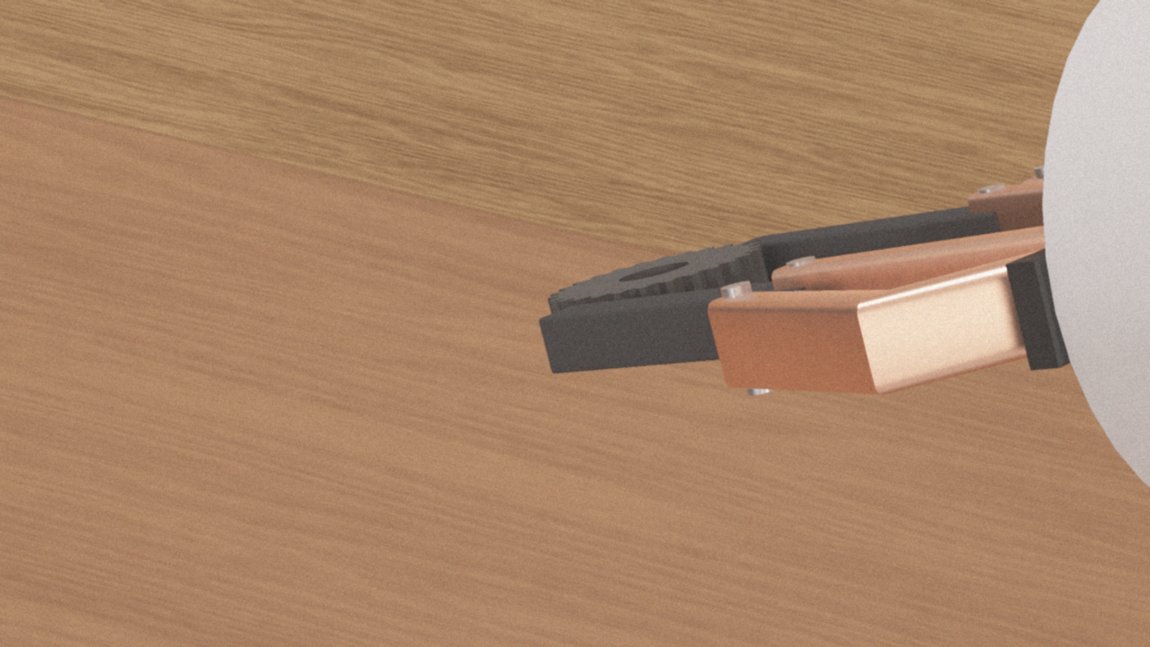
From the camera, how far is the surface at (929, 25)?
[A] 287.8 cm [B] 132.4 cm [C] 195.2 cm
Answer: C
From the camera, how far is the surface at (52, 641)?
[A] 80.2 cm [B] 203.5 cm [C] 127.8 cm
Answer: A
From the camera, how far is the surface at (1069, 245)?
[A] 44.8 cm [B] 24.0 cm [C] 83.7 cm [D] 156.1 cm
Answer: A
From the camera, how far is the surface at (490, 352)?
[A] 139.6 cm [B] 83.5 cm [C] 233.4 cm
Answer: B
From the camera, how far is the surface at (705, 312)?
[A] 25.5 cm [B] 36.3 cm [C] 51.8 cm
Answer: C
